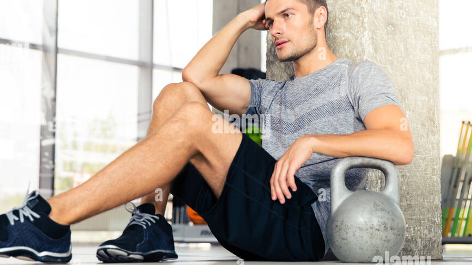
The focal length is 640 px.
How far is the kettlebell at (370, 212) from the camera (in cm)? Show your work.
Opposite edges: (365, 157), (365, 262)
Physical span ≈ 30.6 cm
Span in the image = 262 - 157 = 105 px
Distance from the camera = focal length × physical span / span in the image = 640 × 30.6 / 105 = 186.5 cm
